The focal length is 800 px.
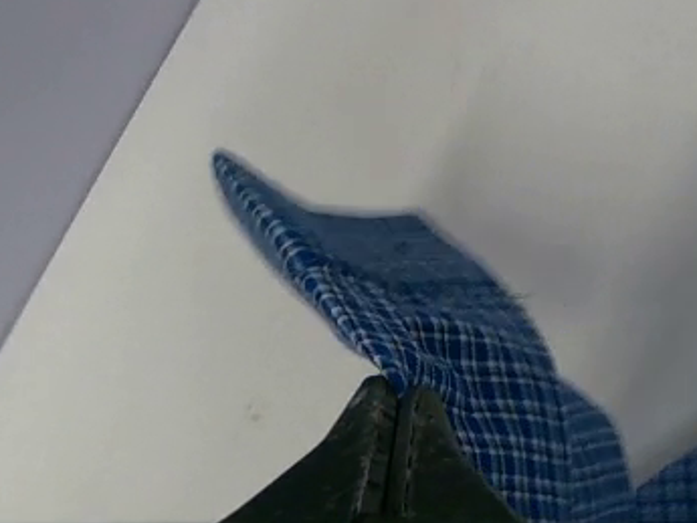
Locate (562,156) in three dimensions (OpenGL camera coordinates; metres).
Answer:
(0.091, 0.045, -0.333)

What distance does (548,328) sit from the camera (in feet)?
1.044

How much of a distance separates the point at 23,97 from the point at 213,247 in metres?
0.107

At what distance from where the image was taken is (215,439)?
0.364 m

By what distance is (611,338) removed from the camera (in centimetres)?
30.8

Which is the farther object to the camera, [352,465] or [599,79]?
[599,79]

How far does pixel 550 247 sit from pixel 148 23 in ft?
0.768

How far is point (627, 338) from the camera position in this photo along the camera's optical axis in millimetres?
306

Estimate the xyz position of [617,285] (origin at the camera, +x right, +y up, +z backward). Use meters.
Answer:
(0.109, -0.010, -0.312)

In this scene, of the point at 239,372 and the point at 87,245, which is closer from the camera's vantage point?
the point at 239,372

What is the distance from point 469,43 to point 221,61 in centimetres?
12.8

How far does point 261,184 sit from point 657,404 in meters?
0.182

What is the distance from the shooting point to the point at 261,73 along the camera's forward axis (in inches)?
15.82

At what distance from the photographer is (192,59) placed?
42.0cm

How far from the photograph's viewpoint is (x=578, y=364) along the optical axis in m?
0.310

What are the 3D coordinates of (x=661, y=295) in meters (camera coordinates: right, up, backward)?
(0.125, -0.014, -0.304)

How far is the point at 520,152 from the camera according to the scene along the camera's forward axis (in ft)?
1.119

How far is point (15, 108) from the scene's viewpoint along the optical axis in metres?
0.380

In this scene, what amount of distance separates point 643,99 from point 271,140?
172 mm

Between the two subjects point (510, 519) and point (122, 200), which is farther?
point (122, 200)

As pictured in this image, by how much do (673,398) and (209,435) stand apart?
204 millimetres

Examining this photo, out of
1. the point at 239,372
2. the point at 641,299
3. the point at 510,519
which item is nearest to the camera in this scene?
the point at 510,519

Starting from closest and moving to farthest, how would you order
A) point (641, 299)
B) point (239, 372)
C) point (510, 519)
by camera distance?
point (510, 519)
point (641, 299)
point (239, 372)
